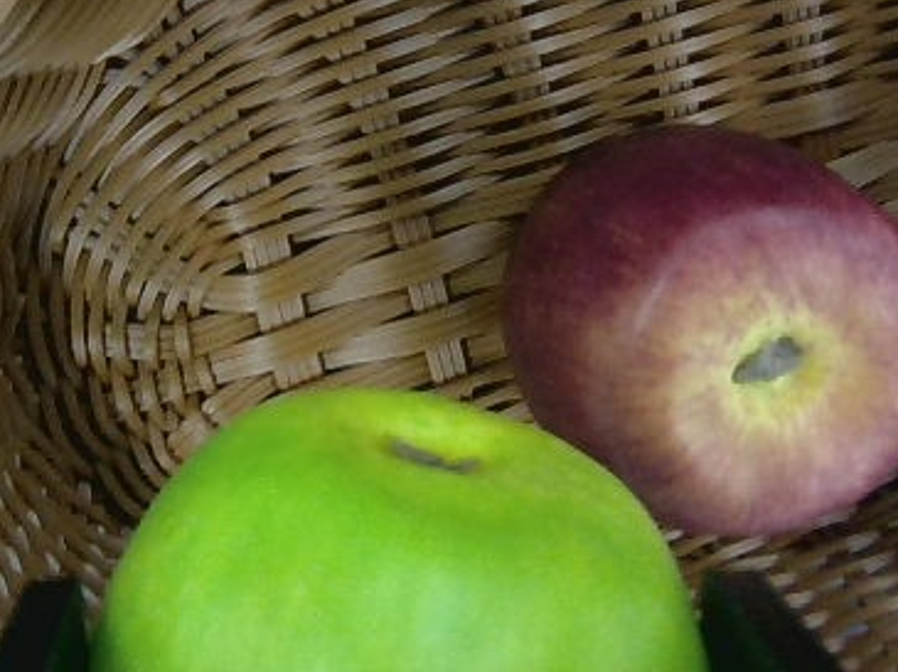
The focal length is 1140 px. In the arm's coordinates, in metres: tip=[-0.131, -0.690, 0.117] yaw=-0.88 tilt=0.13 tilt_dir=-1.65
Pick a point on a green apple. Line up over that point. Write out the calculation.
Green apple: pixel (397, 619)
Where the gripper would land: (386, 611)
Offset right in the picture ≈ -0.003 m
Offset up in the picture ≈ 0.014 m
Picture right, in the arm's axes = (cos(yaw), sin(yaw)) = (cos(-0.88), sin(-0.88)) = (0.637, -0.771)
Picture up, in the arm's axes = (-sin(yaw), cos(yaw)) = (0.771, 0.637)
Move = offset right · picture right + offset up · picture up = -0.003 · (0.637, -0.771) + 0.014 · (0.771, 0.637) = (0.009, 0.011) m
New position = tip + move = (-0.131, -0.690) + (0.009, 0.011) = (-0.122, -0.679) m
Length of the move = √(0.009² + 0.011²) = 0.014 m
Lined up to begin with (within 0.02 m)? 0.014 < 0.02, so yes
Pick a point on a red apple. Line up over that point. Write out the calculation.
Red apple: pixel (729, 323)
Where the gripper would land: (386, 611)
Offset right in the picture ≈ 0.063 m
Offset up in the picture ≈ 0.029 m
Picture right, in the arm's axes = (cos(yaw), sin(yaw)) = (cos(-0.88), sin(-0.88)) = (0.637, -0.771)
Picture up, in the arm's axes = (-sin(yaw), cos(yaw)) = (0.771, 0.637)
Move = offset right · picture right + offset up · picture up = 0.063 · (0.637, -0.771) + 0.029 · (0.771, 0.637) = (0.062, -0.030) m
New position = tip + move = (-0.131, -0.690) + (0.062, -0.030) = (-0.069, -0.720) m
Length of the move = √(0.062² + (-0.030)²) = 0.069 m
Lined up to begin with (within 0.02 m)? 0.069 ≥ 0.02, so no
